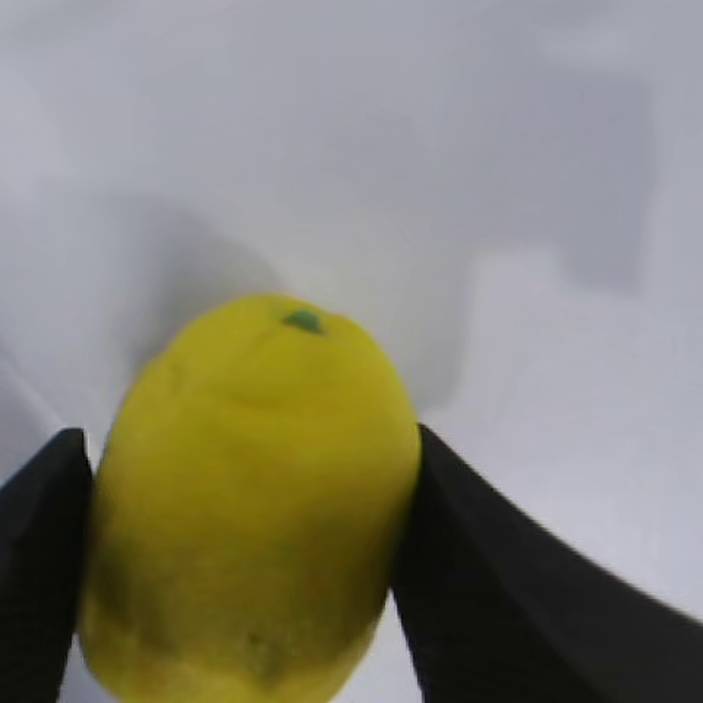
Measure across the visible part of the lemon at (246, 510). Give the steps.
Real span ~ 4.3 cm
Edge pixels: (98, 472), (394, 548)
Apparent span = sqrt((394 - 98)**2 + (548 - 472)**2) = 306 px
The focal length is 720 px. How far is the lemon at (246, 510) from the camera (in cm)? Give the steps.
Distance = focal length * real span / apparent span = 720 * 4.3 / 306 = 10.1 cm
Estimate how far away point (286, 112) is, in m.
0.119
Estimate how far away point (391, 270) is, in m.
0.123
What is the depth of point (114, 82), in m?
0.122
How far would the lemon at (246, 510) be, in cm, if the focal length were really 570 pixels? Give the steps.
Distance = focal length * real span / apparent span = 570 * 4.3 / 306 = 8.0 cm
